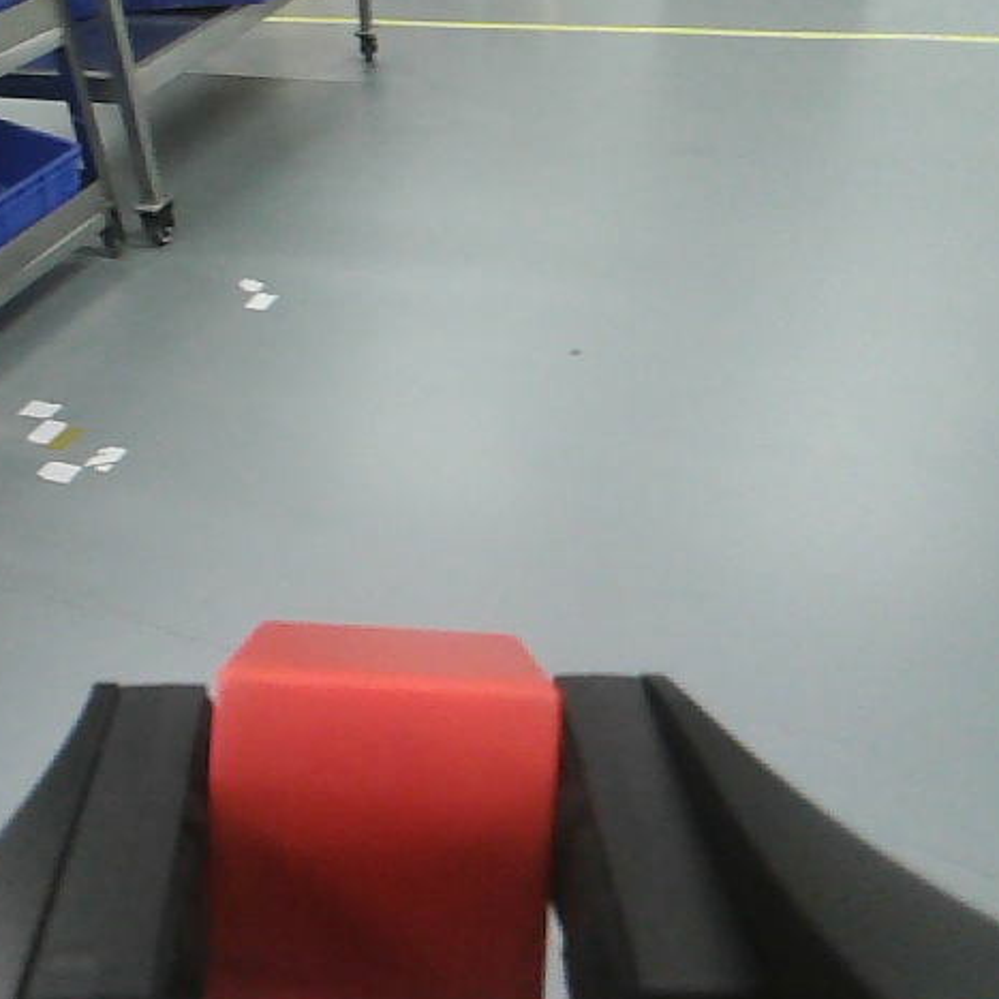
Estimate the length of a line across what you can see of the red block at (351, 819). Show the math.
Physical size ≈ 3.3 cm
Endpoints: (211, 817), (549, 823)
Size in pixels = √((549 - 211)² + (823 - 817)²) = 338 px
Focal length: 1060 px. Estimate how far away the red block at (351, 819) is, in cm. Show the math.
Depth = focal length · physical size / size in pixels = 1060 · 3.3 / 338 = 10.3 cm
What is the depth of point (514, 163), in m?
2.64
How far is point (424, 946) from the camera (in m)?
0.11
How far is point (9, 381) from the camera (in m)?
2.07
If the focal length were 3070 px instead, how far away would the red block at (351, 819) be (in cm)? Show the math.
Depth = focal length · physical size / size in pixels = 3070 · 3.3 / 338 = 30.0 cm
